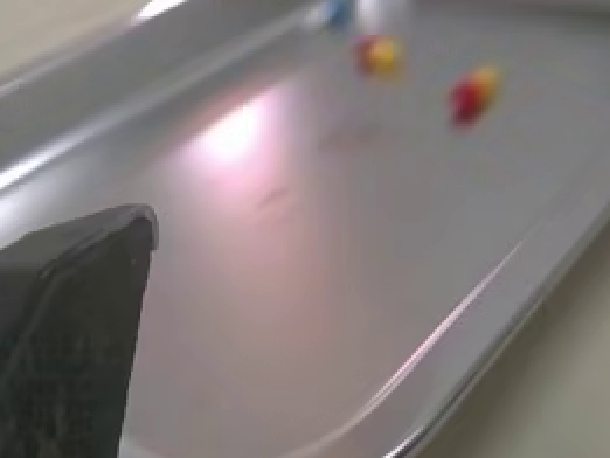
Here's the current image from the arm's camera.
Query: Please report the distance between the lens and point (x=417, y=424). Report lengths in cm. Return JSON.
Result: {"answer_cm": 15}
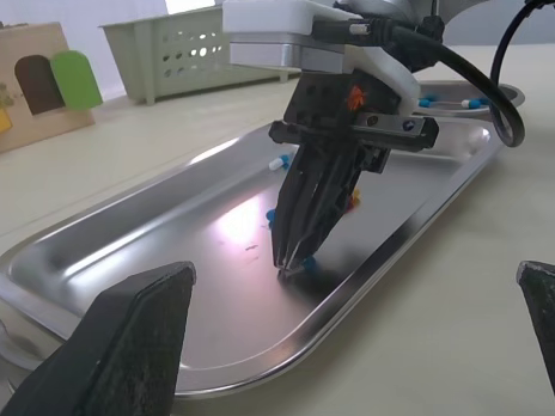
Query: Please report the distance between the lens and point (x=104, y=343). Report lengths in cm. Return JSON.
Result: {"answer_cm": 7}
